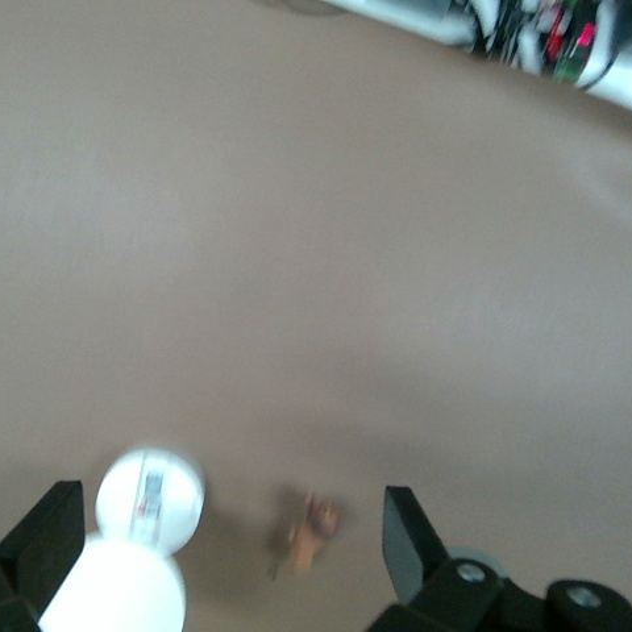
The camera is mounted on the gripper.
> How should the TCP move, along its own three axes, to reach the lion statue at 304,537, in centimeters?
You'd move 5.3 cm to the right, 21.5 cm down and 38.8 cm forward.
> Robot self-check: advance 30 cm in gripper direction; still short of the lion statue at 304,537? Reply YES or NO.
YES
